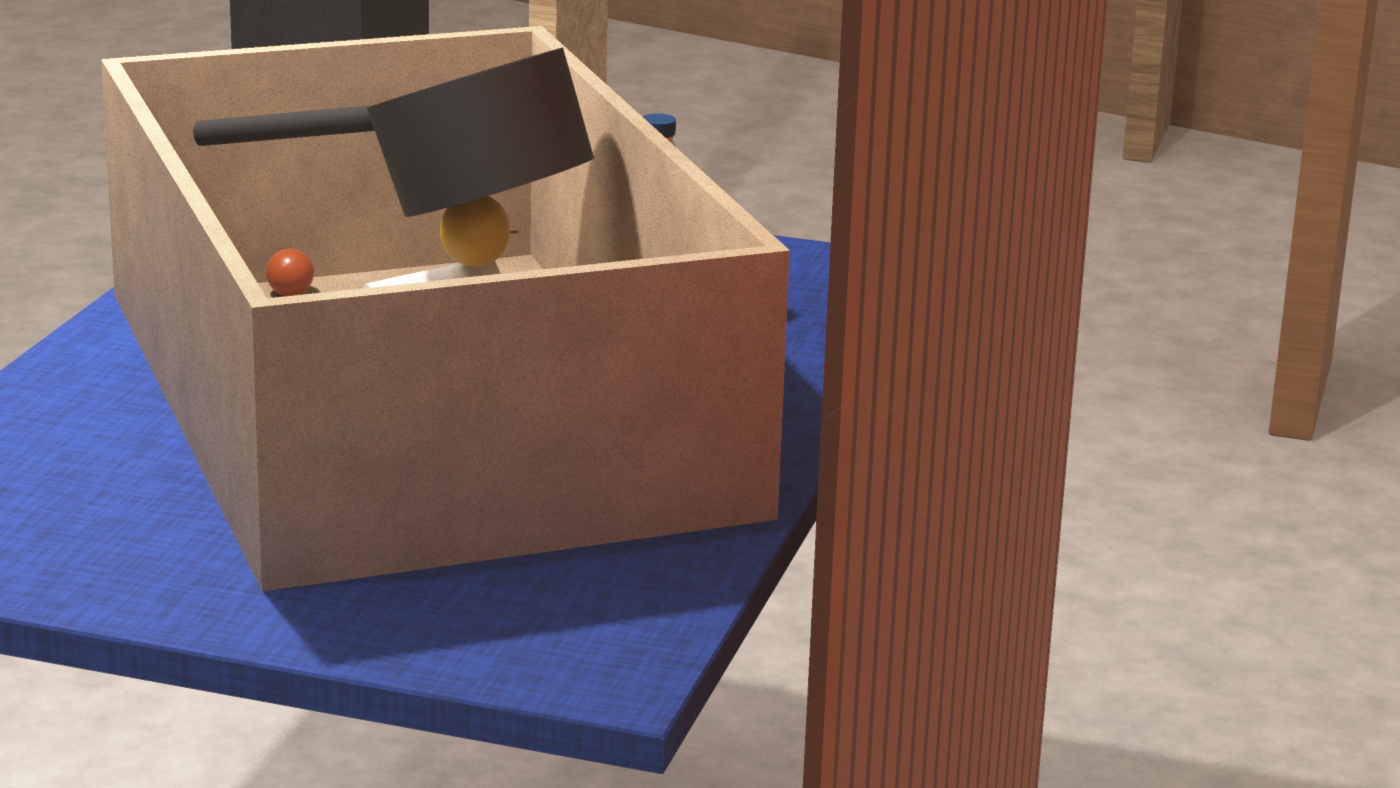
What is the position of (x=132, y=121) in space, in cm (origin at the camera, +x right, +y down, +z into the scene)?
(-46.8, -22.5, 237.2)

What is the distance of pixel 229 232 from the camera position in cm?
258.1

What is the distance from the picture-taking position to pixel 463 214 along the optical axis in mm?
2419

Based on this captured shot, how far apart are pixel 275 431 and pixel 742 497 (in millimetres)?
371

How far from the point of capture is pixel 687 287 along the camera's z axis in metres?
2.10

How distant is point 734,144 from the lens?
5.22 m

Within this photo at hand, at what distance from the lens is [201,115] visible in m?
2.53

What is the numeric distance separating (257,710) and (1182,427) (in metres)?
1.48

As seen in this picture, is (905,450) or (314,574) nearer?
(905,450)

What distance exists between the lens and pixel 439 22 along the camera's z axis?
5882mm

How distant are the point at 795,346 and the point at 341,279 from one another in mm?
429

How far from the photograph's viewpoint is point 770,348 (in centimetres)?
214.0

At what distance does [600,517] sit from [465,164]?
0.34m

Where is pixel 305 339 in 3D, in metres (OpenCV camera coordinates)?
(-0.275, -0.038, 2.003)

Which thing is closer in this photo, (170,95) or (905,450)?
(905,450)

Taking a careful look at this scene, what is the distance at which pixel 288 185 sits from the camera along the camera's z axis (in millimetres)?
2584

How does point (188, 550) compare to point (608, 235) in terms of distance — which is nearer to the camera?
point (188, 550)

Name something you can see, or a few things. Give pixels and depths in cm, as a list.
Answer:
- pot [450,132]: 230.2 cm
